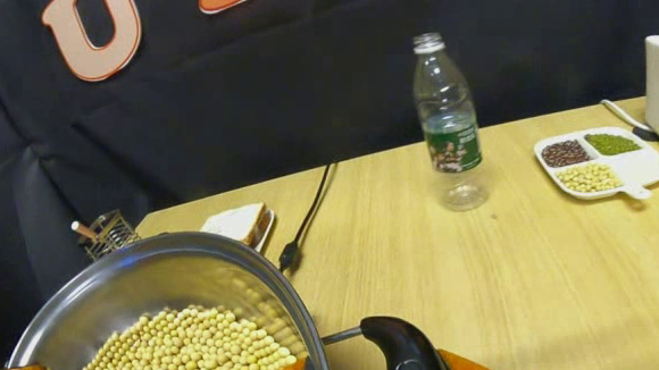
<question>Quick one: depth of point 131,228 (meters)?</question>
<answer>0.598</answer>
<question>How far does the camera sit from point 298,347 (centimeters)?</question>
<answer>18.3</answer>
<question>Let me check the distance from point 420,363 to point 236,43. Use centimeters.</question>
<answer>65.6</answer>
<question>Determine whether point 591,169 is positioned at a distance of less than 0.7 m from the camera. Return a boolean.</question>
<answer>true</answer>
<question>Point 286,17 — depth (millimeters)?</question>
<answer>579</answer>
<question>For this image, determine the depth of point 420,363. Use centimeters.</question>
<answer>10.6</answer>
